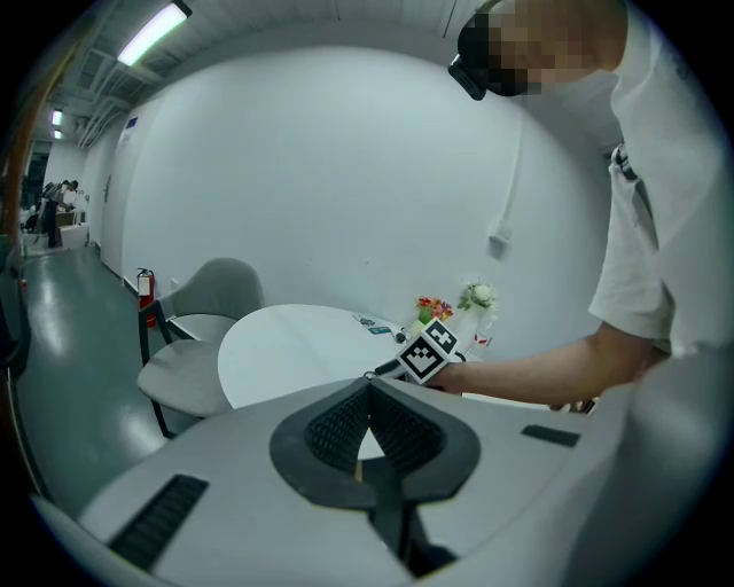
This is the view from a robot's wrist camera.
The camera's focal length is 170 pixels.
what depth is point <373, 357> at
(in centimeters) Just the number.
49.0

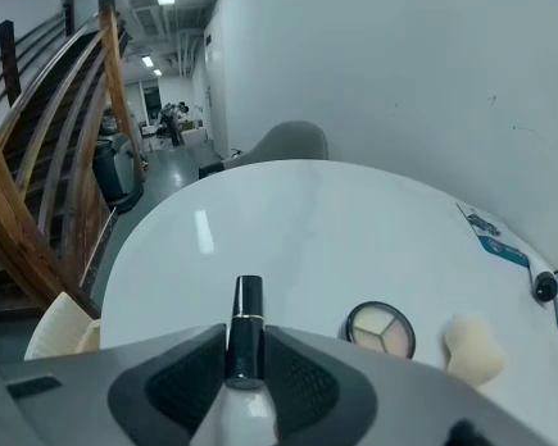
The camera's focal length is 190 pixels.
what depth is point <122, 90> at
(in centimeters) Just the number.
154.5

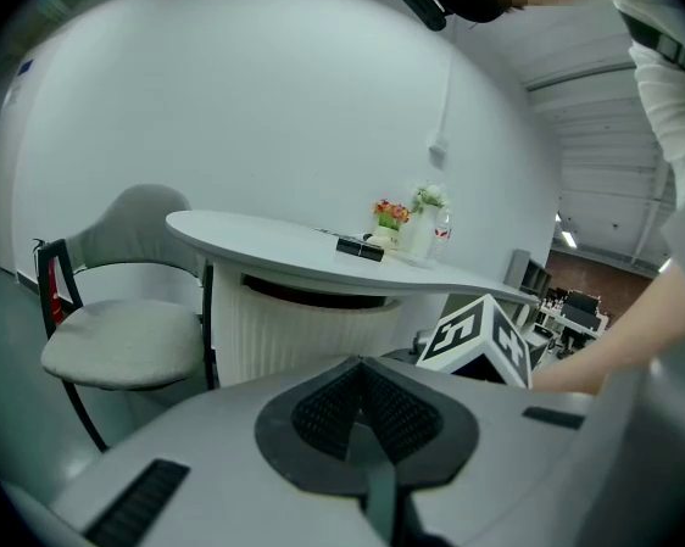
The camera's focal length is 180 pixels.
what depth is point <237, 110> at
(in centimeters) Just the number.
53.0

